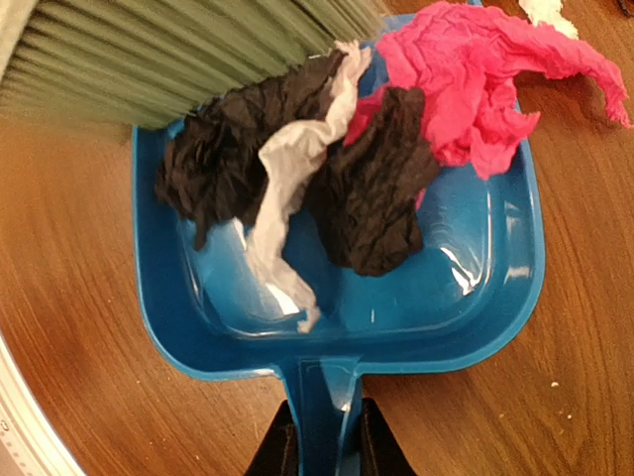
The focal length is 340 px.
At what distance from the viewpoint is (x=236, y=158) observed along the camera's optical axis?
94 mm

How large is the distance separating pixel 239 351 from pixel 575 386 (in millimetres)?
128

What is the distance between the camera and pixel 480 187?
9.2 centimetres

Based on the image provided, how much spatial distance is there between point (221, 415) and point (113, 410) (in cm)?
6.8

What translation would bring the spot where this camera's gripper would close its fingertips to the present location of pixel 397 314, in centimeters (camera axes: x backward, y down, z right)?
(-0.4, -3.1, 2.1)

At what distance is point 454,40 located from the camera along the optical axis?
0.251ft

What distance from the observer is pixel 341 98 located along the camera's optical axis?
0.270ft

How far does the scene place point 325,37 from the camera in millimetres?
83

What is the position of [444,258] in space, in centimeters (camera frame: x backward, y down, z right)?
(-9.4, 0.6, 3.6)

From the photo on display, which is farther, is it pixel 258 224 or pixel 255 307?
pixel 255 307

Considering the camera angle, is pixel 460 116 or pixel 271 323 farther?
pixel 271 323

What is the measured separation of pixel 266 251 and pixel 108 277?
3.45 inches

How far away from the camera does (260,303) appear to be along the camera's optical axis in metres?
0.11

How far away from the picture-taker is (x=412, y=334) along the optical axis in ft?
0.31

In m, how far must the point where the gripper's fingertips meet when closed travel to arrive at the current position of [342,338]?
0.03

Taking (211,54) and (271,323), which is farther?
(271,323)

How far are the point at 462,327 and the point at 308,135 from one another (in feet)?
0.22

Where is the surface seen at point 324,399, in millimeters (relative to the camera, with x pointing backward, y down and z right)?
(-79, 42, 1)

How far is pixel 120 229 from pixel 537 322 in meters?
0.16

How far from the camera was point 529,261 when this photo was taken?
72mm

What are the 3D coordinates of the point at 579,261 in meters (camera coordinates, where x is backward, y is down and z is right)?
(-0.094, 0.009, 0.091)

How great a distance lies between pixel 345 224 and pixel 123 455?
17.8 cm

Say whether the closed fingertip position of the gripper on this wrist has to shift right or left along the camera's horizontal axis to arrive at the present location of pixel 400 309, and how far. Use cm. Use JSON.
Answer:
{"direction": "right", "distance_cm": 2.2}

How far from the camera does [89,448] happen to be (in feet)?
0.47

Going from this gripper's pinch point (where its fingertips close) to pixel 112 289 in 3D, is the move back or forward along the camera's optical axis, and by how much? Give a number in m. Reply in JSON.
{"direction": "forward", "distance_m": 0.032}
